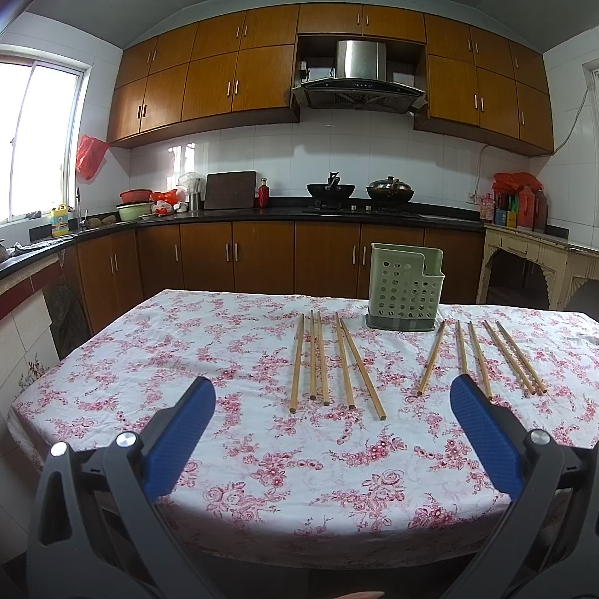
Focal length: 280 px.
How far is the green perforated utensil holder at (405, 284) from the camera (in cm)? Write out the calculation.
True span ≈ 12.8 cm
Opposite edges: (369, 285), (441, 290)
Apparent span = sqrt((441 - 369)^2 + (290 - 285)^2) = 72 px
Depth = focal length * true span / apparent span = 280 * 12.8 / 72 = 49.8 cm
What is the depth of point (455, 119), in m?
1.481
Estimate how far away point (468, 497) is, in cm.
18.1
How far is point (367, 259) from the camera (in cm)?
163.2
